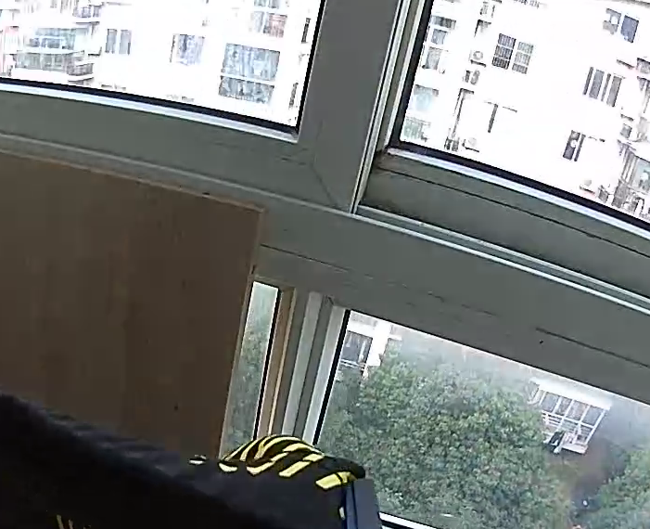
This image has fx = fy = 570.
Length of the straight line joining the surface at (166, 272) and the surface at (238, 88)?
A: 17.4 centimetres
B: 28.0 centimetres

A: 17.4 centimetres

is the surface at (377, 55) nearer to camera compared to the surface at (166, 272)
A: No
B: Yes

B: Yes

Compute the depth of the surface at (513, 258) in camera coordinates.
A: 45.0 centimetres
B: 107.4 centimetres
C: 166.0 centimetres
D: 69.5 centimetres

A: 45.0 centimetres

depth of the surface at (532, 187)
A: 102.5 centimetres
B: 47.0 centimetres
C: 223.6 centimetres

B: 47.0 centimetres

